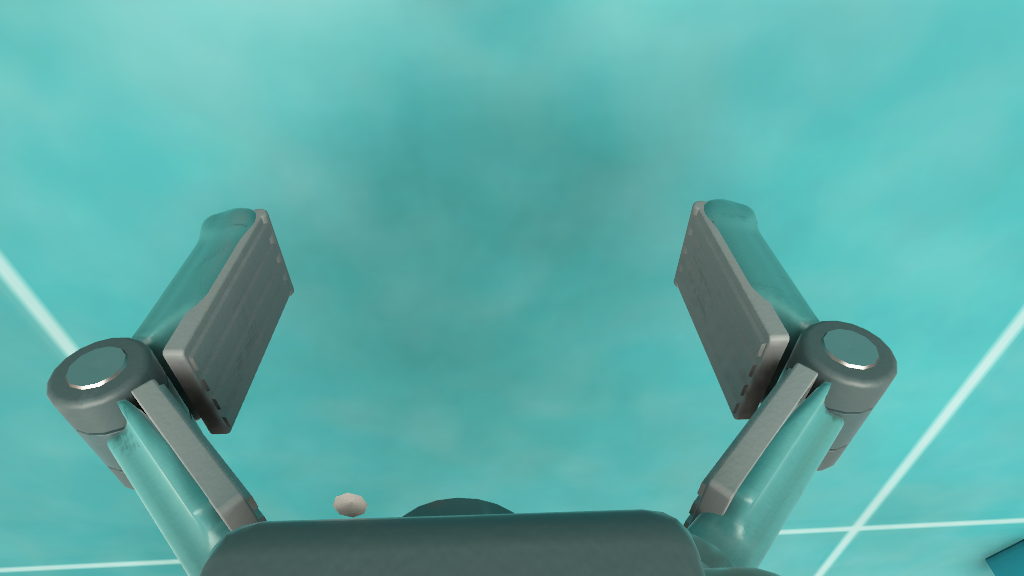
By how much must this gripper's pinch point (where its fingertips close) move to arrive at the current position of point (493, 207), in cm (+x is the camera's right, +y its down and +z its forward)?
(0.0, -1.7, 5.6)

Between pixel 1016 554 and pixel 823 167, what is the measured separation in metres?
0.38

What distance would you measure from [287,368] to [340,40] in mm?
145

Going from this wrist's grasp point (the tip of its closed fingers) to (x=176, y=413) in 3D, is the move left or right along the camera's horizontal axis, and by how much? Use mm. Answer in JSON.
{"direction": "left", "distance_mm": 44}

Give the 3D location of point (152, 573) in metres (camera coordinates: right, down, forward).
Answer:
(-0.239, 0.190, 0.373)

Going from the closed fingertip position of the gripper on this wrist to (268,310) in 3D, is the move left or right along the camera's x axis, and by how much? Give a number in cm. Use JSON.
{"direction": "left", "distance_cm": 4.8}

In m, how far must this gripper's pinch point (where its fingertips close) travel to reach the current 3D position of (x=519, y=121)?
0.06

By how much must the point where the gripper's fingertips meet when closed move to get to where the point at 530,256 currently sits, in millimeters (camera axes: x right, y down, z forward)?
(14, -1, 71)

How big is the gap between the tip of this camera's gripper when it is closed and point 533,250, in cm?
7.1

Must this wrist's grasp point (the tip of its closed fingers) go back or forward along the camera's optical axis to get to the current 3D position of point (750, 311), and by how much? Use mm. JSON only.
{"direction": "back", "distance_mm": 33}

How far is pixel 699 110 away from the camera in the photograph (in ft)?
0.56

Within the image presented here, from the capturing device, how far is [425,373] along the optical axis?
0.25 m

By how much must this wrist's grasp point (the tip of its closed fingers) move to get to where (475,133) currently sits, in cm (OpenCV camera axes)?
(-0.5, -3.7, 3.8)

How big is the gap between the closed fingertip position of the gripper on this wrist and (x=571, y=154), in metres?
0.06

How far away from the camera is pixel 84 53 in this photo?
0.15 m

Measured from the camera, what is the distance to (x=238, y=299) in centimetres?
11.3

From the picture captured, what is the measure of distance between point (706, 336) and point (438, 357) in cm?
14.2

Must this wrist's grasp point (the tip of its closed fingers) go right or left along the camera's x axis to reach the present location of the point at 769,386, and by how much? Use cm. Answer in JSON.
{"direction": "right", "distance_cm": 5.8}

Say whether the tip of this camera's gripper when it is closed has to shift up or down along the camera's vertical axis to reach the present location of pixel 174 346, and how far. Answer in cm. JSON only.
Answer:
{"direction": "down", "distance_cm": 2.0}

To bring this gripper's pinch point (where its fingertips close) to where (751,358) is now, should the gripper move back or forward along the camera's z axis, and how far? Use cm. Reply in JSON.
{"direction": "back", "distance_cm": 3.3}
